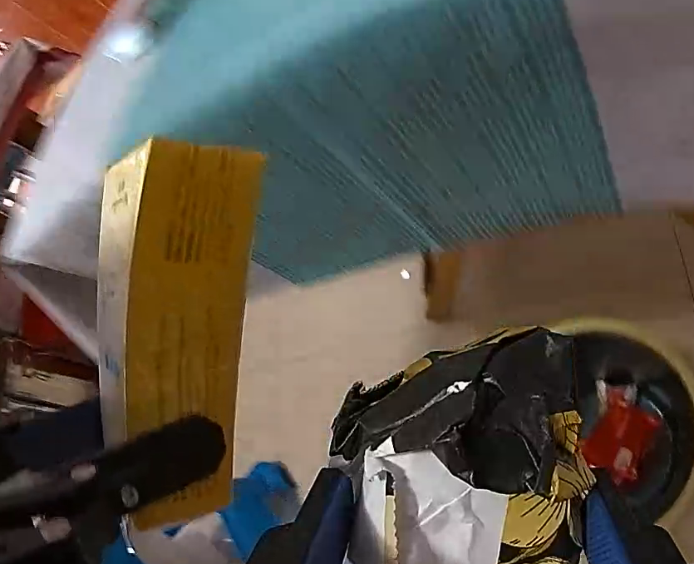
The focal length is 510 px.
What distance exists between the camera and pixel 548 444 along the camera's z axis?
9.3 centimetres

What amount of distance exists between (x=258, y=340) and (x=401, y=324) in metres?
0.357

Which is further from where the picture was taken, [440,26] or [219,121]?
[219,121]

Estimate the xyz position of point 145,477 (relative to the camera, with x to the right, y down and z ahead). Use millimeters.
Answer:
(-57, 49, 124)

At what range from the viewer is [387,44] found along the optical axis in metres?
0.170

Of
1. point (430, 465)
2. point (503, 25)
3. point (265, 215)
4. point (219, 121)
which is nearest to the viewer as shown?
point (430, 465)

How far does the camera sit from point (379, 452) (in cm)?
10.1

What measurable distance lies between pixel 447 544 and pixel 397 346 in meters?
0.801

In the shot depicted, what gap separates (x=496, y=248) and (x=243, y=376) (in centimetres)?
59.9

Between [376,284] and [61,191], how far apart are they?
0.725 m

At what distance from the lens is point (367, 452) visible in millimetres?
104

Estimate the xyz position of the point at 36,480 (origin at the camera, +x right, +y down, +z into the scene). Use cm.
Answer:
(-7.7, 4.2, 9.9)

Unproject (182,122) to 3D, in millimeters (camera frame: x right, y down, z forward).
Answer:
(-76, -72, 216)

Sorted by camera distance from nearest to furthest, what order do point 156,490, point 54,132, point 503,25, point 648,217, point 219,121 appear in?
point 156,490 → point 503,25 → point 219,121 → point 54,132 → point 648,217

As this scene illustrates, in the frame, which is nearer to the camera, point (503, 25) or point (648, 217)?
point (503, 25)

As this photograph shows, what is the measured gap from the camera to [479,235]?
0.290 meters

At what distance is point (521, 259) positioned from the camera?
0.804m

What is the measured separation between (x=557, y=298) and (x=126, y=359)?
28.32 inches

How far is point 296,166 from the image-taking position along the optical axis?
0.787 feet

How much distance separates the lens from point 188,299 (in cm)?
14.7

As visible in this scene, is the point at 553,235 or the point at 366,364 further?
the point at 366,364

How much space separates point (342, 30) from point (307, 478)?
865mm

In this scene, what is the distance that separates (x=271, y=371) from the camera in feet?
3.430
